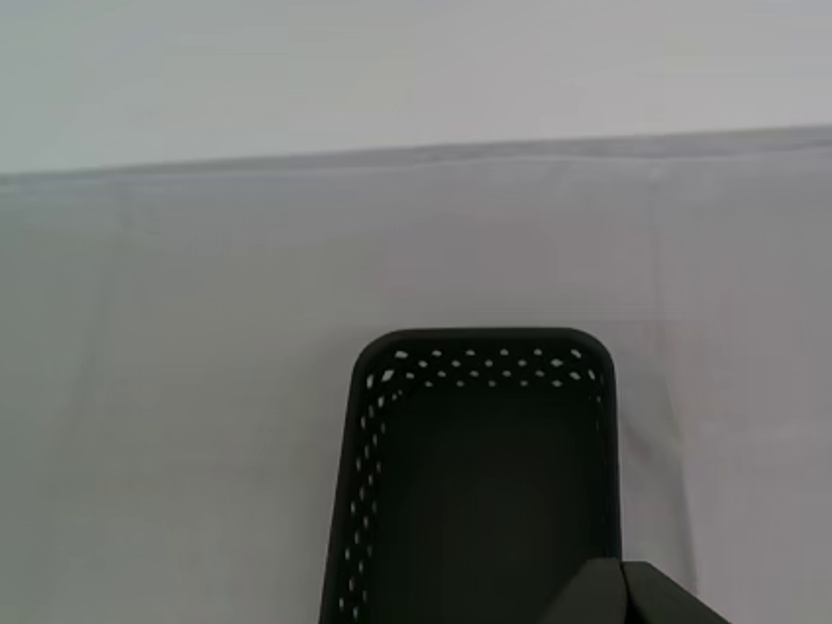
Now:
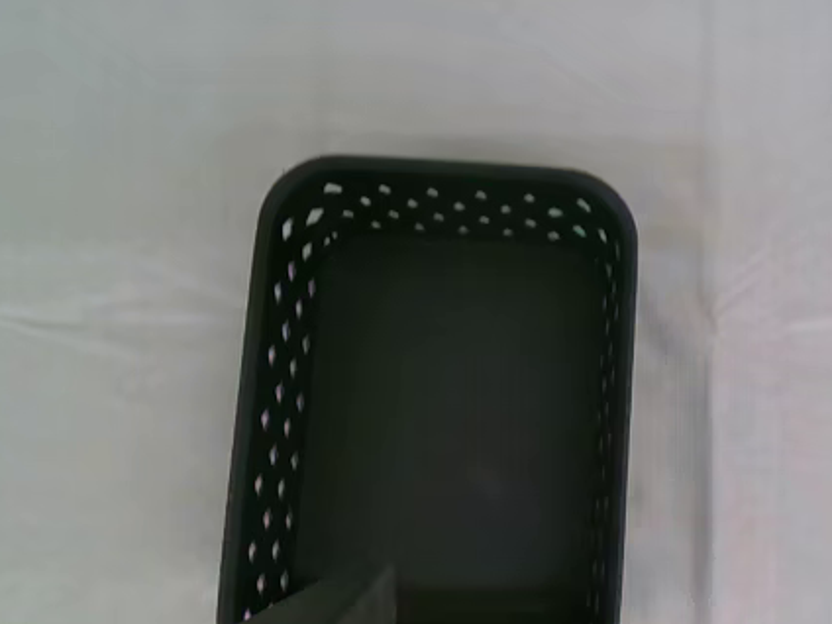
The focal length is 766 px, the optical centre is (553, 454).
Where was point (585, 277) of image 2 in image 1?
[582, 411]
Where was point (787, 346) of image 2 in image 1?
[738, 449]
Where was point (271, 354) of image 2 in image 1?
[358, 464]
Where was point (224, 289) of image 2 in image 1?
[317, 437]
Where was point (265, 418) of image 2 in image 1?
[353, 508]
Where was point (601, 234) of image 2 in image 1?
[590, 374]
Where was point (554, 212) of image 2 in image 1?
[556, 363]
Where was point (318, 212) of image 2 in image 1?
[390, 373]
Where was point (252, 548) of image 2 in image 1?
[341, 601]
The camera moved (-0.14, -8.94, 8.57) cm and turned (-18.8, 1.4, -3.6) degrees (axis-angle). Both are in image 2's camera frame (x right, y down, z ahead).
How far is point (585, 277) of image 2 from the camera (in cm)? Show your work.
In image 1: (582, 411)
Lens distortion: small
With the camera's turn undone = (582, 411) rotated by (18.8, -1.4, 3.6) degrees = (576, 146)
Shift in y = 146 - 277 = -131 px
Pixels from centre = 146 - 454 = -308 px
Depth = (focal length · move down - pixels from centre · move ahead) / shift = (766 · (-8.94) - (-308) · 8.57) / (-131) = (-6848.04 - (-2639.56)) / (-131) = -4208.48 / (-131) = 32.1 cm
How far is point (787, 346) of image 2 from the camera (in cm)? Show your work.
In image 1: (738, 449)
Lens distortion: small
With the camera's turn undone = (738, 449) rotated by (18.8, -1.4, 3.6) degrees = (736, 201)
Shift in y = 201 - 346 = -145 px
Pixels from centre = 201 - 454 = -253 px
Depth = (focal length · move down - pixels from centre · move ahead) / shift = (766 · (-8.94) - (-253) · 8.57) / (-145) = (-6848.04 - (-2168.21)) / (-145) = -4679.83 / (-145) = 32.3 cm
